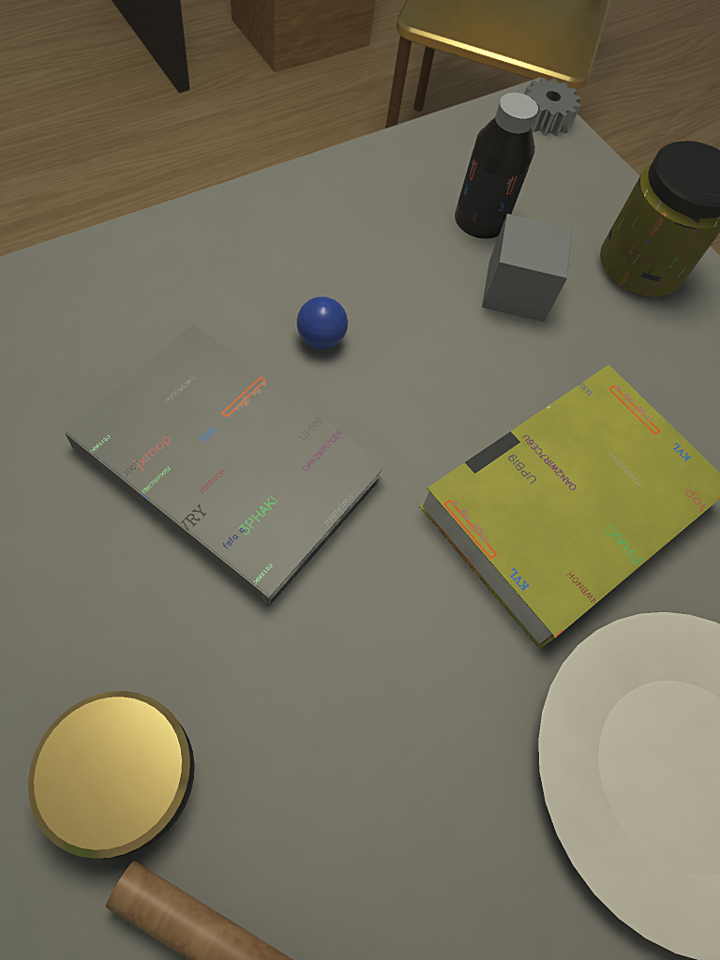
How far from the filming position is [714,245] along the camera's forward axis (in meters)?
2.037

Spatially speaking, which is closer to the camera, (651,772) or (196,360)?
(651,772)

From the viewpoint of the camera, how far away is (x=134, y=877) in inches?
14.98

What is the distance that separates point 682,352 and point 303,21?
1.937 m

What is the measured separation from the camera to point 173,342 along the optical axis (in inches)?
21.14

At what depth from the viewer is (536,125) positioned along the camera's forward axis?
71.4 cm

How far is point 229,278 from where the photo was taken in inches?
23.47

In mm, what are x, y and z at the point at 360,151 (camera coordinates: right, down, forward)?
(0, -309, 681)

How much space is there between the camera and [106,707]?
406 mm

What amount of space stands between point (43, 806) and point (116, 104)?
2113 mm

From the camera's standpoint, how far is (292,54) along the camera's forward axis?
214.0cm

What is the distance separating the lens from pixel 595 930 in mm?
414

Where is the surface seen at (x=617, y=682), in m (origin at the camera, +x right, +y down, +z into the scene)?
(0.168, 0.132, 0.472)

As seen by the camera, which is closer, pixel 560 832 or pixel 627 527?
pixel 560 832

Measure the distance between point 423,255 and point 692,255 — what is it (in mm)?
220

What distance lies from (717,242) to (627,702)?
1958 mm
